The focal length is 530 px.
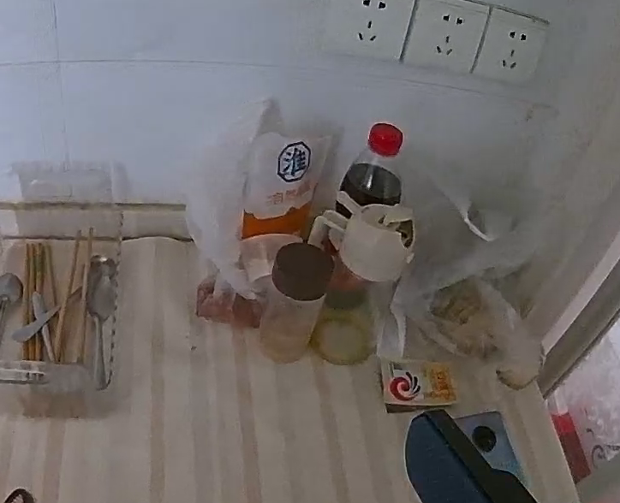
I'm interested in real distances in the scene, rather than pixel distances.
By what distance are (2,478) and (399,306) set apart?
0.437 metres

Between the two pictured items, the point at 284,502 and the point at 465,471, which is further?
the point at 284,502

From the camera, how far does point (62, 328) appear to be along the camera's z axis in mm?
502

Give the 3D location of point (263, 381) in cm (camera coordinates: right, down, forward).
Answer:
(-4.5, 13.0, 52.1)

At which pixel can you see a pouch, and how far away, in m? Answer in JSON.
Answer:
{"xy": [280, 186], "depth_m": 0.538}

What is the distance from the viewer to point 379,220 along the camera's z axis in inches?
18.34

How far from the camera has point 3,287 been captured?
51.5 cm

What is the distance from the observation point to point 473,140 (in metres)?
0.632

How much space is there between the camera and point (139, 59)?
476mm

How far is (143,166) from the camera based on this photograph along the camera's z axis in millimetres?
566

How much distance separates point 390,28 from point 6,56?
0.387 m

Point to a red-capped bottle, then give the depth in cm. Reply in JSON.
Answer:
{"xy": [370, 186], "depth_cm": 51.2}

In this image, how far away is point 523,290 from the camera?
686 mm

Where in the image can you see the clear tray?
(32, 356)

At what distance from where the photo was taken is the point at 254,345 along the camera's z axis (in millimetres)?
550

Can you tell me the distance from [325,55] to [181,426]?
0.392m

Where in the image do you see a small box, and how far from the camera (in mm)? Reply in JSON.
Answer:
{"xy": [418, 381], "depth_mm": 553}

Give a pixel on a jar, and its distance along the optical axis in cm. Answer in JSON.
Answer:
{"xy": [294, 301], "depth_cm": 47.6}

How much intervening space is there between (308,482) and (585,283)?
0.450m

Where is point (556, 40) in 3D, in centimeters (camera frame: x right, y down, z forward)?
(30.5, -24.4, 54.7)

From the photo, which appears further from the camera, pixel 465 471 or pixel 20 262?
pixel 20 262
